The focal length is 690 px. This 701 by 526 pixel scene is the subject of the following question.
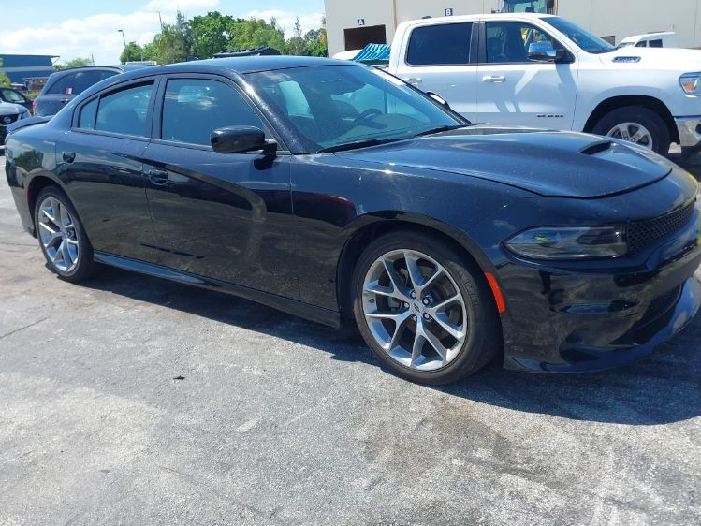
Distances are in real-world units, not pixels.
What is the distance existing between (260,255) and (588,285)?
181cm

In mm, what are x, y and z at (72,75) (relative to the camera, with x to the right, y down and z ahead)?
(-5586, -3769, 13866)

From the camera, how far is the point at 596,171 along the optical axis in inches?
124

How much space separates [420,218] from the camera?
123 inches

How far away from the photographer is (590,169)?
10.3ft

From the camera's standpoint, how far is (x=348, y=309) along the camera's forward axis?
11.9 ft

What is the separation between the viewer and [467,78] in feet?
27.5

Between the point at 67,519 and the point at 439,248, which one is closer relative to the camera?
the point at 67,519

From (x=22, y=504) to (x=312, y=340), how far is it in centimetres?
181

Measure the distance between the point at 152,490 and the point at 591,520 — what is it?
1666 millimetres

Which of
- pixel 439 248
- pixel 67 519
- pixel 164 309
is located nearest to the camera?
pixel 67 519

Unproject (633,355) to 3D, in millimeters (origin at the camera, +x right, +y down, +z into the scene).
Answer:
(1225, 400, 2973)

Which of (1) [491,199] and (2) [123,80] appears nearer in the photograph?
(1) [491,199]

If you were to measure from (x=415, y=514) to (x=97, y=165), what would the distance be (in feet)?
11.2

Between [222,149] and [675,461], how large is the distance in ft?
8.48

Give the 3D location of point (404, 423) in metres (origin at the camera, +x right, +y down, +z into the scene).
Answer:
(0.24, 0.72, 3.06)

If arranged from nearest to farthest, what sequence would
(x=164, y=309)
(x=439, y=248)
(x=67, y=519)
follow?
(x=67, y=519)
(x=439, y=248)
(x=164, y=309)

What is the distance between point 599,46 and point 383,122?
17.1 feet

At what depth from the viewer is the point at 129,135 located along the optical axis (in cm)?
464

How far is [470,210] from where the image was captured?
9.84 feet

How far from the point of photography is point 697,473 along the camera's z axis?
2523 mm

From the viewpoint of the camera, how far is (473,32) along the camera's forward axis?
331 inches
